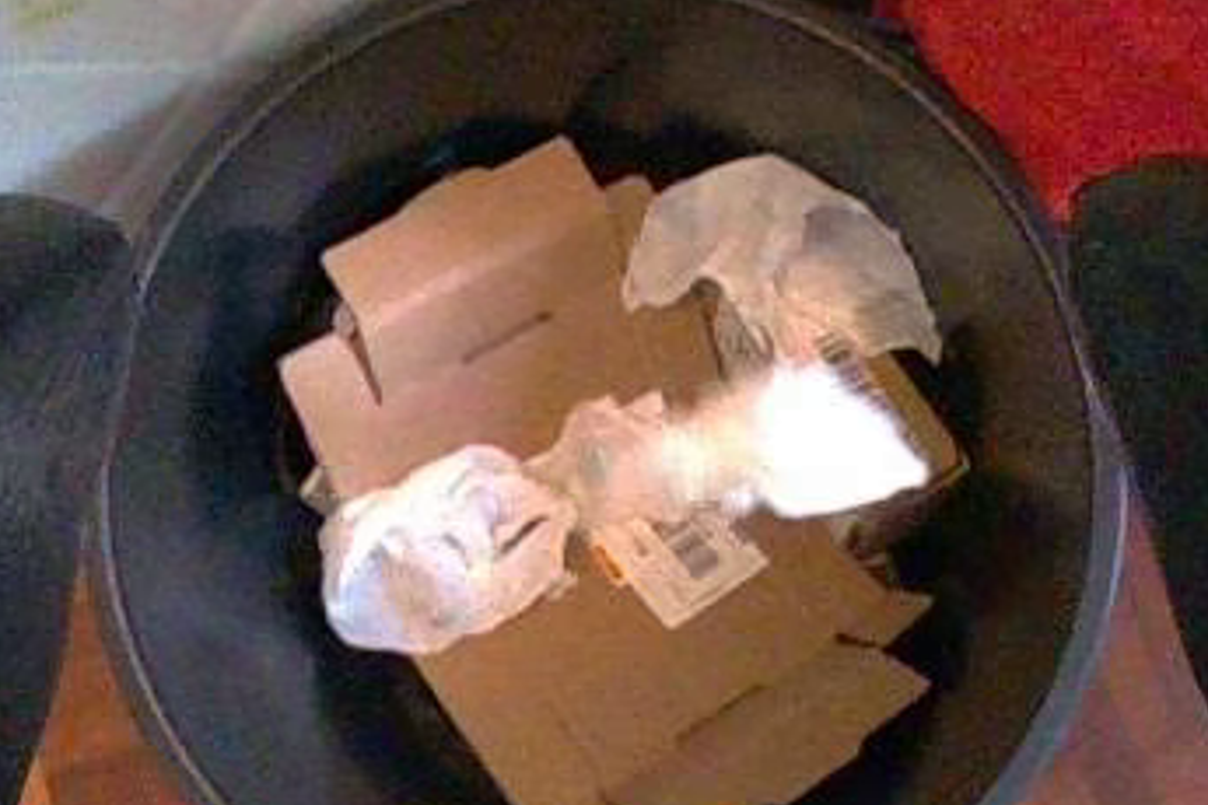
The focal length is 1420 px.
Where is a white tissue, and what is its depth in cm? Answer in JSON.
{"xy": [803, 264], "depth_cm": 47.3}
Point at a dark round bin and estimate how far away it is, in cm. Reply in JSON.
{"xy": [320, 764], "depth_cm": 43.9}
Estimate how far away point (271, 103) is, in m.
0.396
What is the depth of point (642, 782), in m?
0.448
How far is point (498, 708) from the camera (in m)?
0.467
